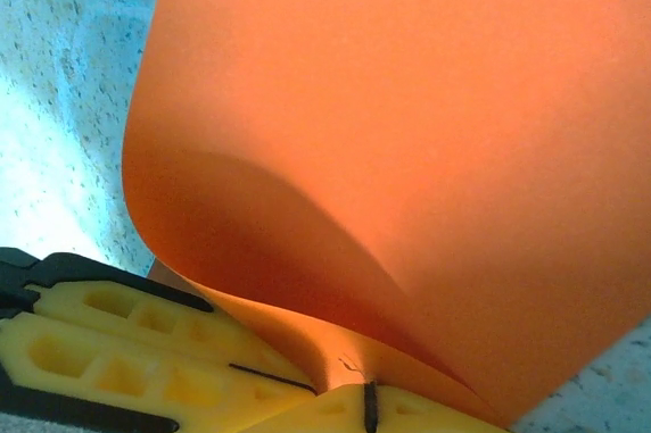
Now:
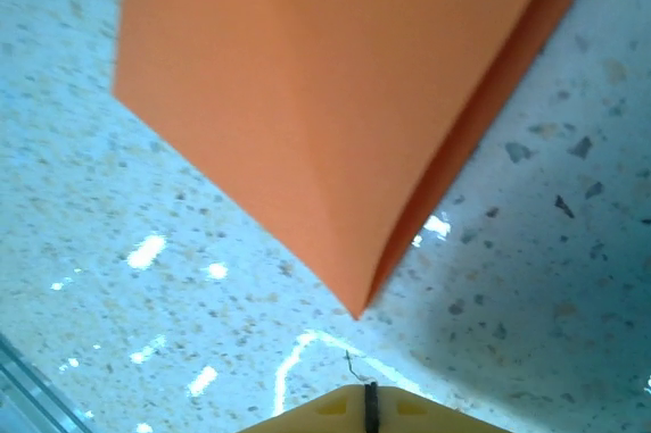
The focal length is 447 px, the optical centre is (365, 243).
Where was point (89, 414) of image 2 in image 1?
out of view
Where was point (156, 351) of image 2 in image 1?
out of view
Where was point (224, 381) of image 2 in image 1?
out of view
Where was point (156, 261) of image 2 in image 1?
out of view
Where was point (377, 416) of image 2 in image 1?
on the gripper
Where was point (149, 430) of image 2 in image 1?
out of view
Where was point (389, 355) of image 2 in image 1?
out of view
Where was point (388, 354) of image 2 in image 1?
out of view
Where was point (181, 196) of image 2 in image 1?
out of view
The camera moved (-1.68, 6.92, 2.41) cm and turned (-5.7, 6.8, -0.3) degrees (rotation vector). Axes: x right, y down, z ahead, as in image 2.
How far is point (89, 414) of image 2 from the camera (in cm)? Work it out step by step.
In image 1: out of view, so can't triangulate
Depth by eye ≈ 23.7 cm
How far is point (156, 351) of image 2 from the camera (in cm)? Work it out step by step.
In image 1: out of view, so can't triangulate
Depth by eye ≈ 16.9 cm
